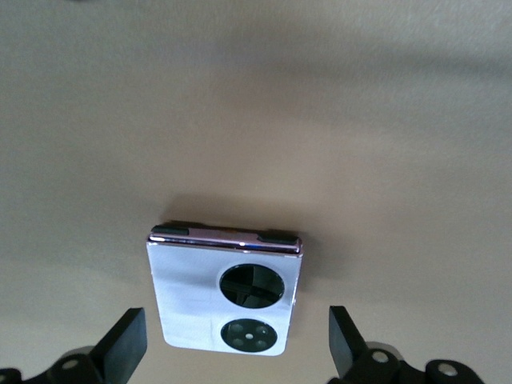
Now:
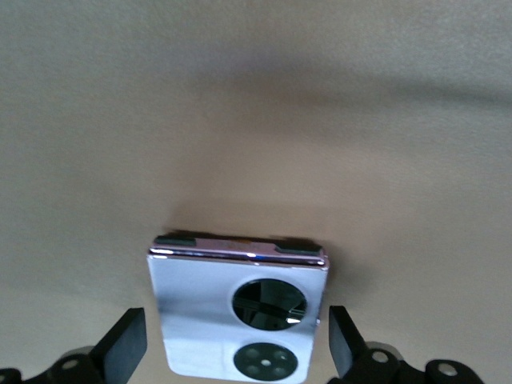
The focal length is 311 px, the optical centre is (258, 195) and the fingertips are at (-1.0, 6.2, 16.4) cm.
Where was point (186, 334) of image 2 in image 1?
[180, 310]
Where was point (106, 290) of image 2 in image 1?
[108, 272]
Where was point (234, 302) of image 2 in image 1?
[221, 283]
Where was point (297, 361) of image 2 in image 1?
[276, 335]
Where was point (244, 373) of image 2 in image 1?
[230, 345]
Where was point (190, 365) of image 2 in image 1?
[183, 338]
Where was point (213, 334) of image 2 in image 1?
[203, 311]
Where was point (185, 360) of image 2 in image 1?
[178, 333]
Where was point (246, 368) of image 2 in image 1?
[232, 341]
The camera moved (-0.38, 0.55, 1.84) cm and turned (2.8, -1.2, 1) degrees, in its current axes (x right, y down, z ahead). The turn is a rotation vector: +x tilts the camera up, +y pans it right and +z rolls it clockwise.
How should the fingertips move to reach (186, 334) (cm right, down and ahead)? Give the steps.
In image 1: (180, 310)
Lens distortion: small
Without the rotation = (180, 310) rotated by (-2.8, 1.2, -1) degrees = (188, 328)
Disparity in y = 328 − 334 = -6 px, too small to triangulate
Estimated depth ≈ 14.8 cm
Right of the camera = (x − centre x) × depth ÷ focal length = (186 − 258) × 14.8 ÷ 311 = -3.4 cm
Down from the camera = (y − centre y) × depth ÷ focal length = (334 − 195) × 14.8 ÷ 311 = 6.6 cm
From the fingertips = (right, down, depth) − fingertips = (-3.4, 6.6, 14.8) − (-1.0, 6.2, 16.4) = (-2.4, 0.4, -1.6) cm
Between the fingers? maybe
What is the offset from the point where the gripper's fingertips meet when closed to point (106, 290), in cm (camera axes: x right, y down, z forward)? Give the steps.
In image 1: (108, 272)
Lens distortion: small
Without the rotation = (108, 272) rotated by (-2.8, 1.2, -1) degrees = (115, 290)
Disparity in x = 115 − 106 = 9 px, too small to triangulate
Estimated depth ≈ 15.7 cm
Right of the camera = (x − centre x) × depth ÷ focal length = (106 − 258) × 15.7 ÷ 311 = -7.7 cm
Down from the camera = (y − centre y) × depth ÷ focal length = (290 − 195) × 15.7 ÷ 311 = 4.8 cm
From the fingertips = (right, down, depth) − fingertips = (-7.7, 4.8, 15.7) − (-1.0, 6.2, 16.4) = (-6.7, -1.4, -0.7) cm
Between the fingers? no
